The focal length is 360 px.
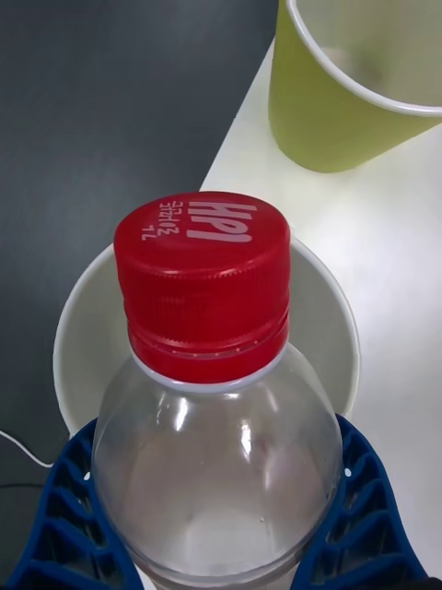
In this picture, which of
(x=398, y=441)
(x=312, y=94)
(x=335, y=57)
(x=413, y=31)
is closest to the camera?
(x=312, y=94)

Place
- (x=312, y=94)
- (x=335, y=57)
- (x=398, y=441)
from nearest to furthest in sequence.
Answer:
(x=312, y=94) → (x=335, y=57) → (x=398, y=441)

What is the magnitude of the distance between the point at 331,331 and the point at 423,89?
0.266 meters

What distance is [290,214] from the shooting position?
0.469 metres

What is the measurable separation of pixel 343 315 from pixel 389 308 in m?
0.268

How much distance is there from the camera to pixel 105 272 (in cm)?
25.4

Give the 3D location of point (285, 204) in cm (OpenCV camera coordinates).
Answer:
(8.6, -12.0, 46.8)

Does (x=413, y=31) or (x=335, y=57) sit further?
(x=335, y=57)

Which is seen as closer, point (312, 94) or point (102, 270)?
point (102, 270)

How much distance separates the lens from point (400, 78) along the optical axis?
1.287ft

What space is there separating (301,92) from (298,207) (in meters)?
0.183

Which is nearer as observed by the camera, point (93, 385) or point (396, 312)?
point (93, 385)

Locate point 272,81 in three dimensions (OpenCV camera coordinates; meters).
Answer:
(0.054, -0.220, 0.368)

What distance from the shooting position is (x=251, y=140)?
1.522ft

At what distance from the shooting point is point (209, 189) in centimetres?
46.7

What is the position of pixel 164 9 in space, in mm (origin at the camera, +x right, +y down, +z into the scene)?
(-71, -370, 462)

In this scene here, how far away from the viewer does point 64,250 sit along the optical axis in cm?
49.2

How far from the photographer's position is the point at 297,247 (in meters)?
0.241

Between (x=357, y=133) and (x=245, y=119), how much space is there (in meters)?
0.203

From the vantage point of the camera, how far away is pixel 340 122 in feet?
0.966

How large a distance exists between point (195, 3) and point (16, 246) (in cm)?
40.2

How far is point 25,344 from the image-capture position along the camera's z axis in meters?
0.524

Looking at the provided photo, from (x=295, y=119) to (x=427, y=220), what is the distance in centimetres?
24.2
